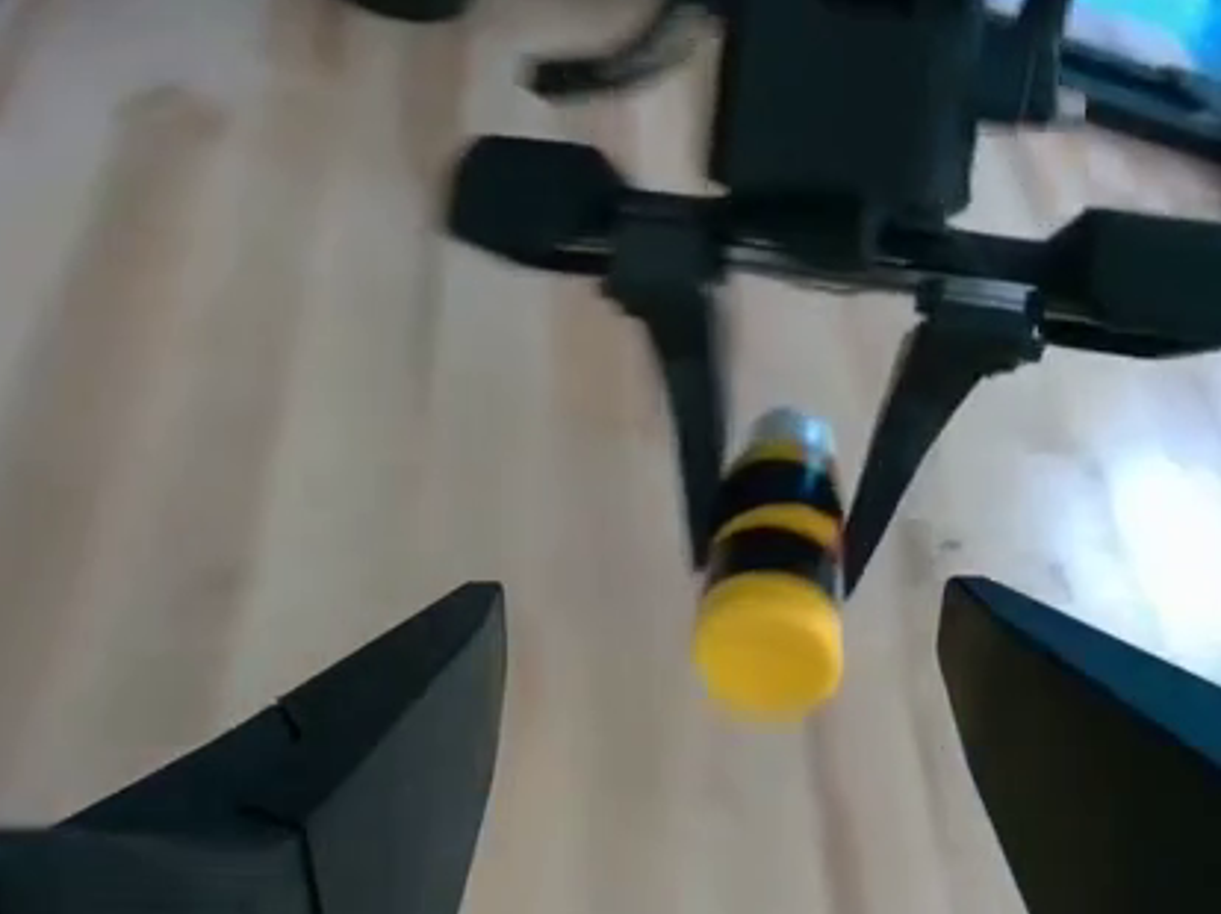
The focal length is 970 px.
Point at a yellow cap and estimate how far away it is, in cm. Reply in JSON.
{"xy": [768, 635], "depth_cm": 20.7}
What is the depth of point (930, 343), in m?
0.225
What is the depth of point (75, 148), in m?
0.353
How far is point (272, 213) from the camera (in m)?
0.367
